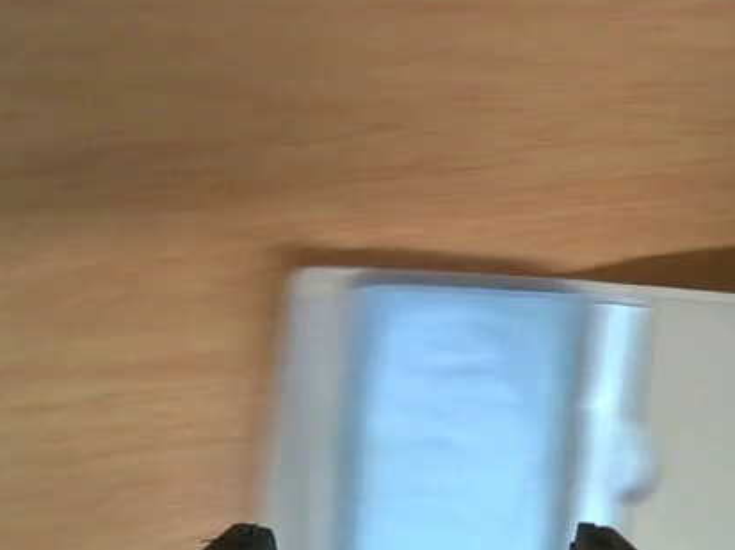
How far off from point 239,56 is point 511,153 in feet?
0.248

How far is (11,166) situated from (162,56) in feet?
0.147

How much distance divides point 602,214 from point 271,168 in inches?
3.69

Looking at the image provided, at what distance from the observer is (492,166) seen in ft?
0.628

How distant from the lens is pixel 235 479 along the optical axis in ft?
0.618

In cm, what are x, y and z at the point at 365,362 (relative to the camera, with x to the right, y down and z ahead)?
(0.0, 2.3, 18.2)

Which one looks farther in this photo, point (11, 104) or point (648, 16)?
point (648, 16)

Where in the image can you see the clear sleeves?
[452, 456]

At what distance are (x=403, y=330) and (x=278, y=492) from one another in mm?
58

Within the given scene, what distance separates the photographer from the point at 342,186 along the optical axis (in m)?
0.186

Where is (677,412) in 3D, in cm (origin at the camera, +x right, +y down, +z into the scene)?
(8.6, 3.8, 18.5)

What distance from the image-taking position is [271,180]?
0.601ft

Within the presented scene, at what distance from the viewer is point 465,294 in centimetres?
18.1

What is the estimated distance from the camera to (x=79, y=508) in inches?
7.21

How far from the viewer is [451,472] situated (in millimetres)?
185

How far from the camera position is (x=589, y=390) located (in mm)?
192
